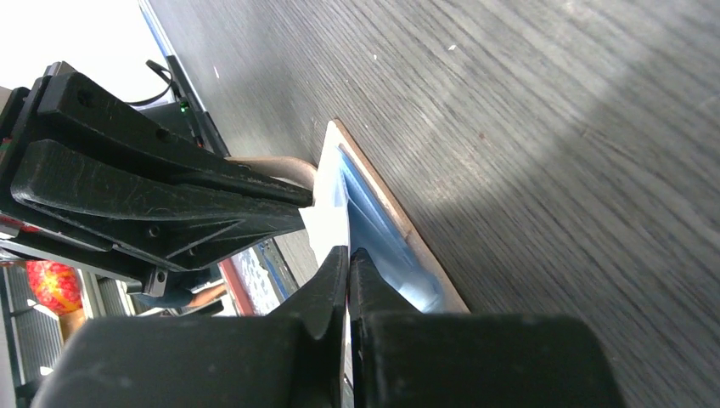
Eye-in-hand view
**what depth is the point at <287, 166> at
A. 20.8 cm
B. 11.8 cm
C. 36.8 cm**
A. 20.8 cm

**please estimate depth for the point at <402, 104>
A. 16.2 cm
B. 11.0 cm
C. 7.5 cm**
B. 11.0 cm

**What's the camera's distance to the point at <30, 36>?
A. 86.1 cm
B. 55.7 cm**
B. 55.7 cm

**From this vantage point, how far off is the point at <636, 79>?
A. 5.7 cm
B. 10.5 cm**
A. 5.7 cm

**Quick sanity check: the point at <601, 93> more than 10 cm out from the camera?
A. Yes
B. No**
B. No

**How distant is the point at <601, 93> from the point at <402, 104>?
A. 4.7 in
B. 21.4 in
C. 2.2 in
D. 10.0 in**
C. 2.2 in

